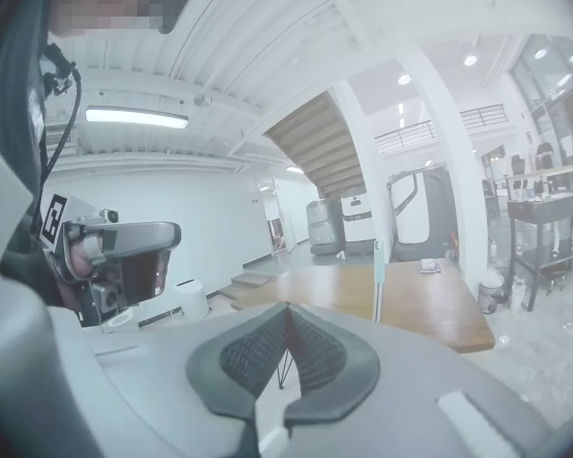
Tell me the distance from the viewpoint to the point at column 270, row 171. around 13.7 feet
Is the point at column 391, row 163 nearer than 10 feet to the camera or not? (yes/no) no
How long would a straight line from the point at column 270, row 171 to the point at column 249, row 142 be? around 5.4 feet
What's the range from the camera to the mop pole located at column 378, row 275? around 1.0 feet
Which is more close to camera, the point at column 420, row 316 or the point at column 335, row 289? the point at column 420, row 316
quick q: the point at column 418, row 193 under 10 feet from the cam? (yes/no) yes
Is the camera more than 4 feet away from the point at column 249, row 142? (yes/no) yes
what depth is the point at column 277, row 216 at around 14.3 feet
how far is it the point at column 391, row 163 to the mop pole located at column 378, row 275 around 22.9 feet
